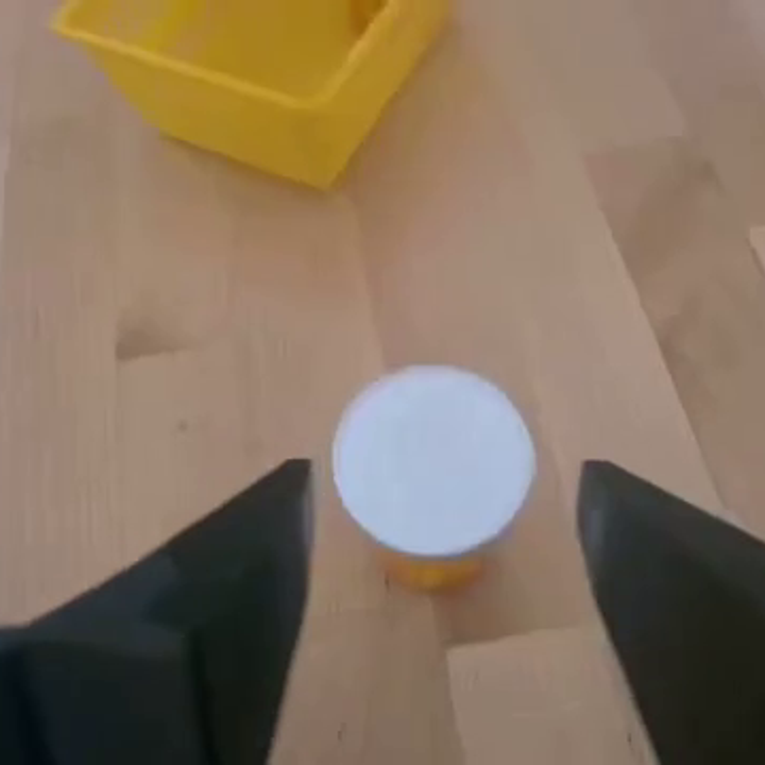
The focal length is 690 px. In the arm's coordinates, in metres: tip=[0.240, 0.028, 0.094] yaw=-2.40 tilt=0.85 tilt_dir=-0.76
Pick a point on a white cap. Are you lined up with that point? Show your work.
White cap: at (434, 457)
Going straight down, the gripper lands at: (444, 573)
Offset right in the picture ≈ -0.001 m
Offset up in the picture ≈ 0.028 m
Picture right, in the arm's axes = (cos(yaw), sin(yaw)) = (cos(-2.40), sin(-2.40)) = (-0.737, -0.675)
Picture up, in the arm's axes = (-sin(yaw), cos(yaw)) = (0.675, -0.737)
Move = offset right × picture right + offset up × picture up = -0.001 × (-0.737, -0.675) + 0.028 × (0.675, -0.737) = (0.020, -0.020) m
Goal = tip + move = (0.240, 0.028) + (0.020, -0.020) = (0.260, 0.008) m
Distance to move = √(0.020² + (-0.020)²) = 0.028 m
Lined up (within 0.02 m)? 0.028 ≥ 0.02, so no
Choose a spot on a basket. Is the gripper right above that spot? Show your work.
Basket: at (251, 88)
Going straight down, the gripper lands at: (444, 573)
Offset right in the picture ≈ -0.057 m
Offset up in the picture ≈ 0.165 m
Picture right, in the arm's axes = (cos(yaw), sin(yaw)) = (cos(-2.40), sin(-2.40)) = (-0.737, -0.675)
Picture up, in the arm's axes = (-sin(yaw), cos(yaw)) = (0.675, -0.737)
Move = offset right × picture right + offset up × picture up = -0.057 × (-0.737, -0.675) + 0.165 × (0.675, -0.737) = (0.153, -0.083) m
Goal = tip + move = (0.240, 0.028) + (0.153, -0.083) = (0.393, -0.055) m
Distance to move = √(0.153² + (-0.083)²) = 0.174 m
Lined up (within 0.02 m)? 0.174 ≥ 0.02, so no
